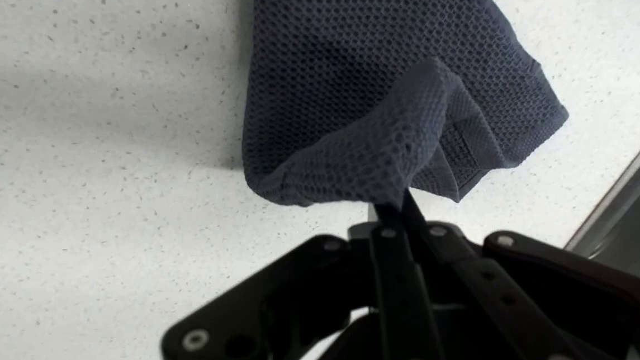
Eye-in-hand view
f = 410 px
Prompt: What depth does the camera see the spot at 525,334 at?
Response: 7.8 centimeters.

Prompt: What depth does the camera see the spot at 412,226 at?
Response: 13.2 centimeters.

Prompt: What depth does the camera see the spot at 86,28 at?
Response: 23.0 centimeters.

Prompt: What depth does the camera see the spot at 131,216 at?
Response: 31.2 centimeters.

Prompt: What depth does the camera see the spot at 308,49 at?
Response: 24.0 centimeters.

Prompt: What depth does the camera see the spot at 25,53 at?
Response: 23.1 centimeters.

